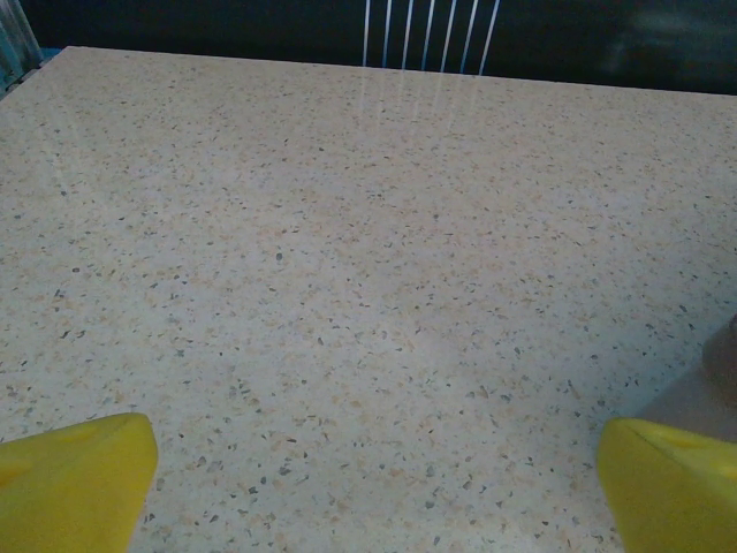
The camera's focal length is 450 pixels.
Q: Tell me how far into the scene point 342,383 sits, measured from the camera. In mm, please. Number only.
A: 188
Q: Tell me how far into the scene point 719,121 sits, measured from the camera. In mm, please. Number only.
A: 381
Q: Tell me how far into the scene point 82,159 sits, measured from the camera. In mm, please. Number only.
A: 282
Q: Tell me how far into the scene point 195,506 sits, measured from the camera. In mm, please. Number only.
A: 152
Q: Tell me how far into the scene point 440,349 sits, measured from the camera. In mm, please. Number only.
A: 203
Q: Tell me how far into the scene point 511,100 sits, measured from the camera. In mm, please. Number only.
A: 380
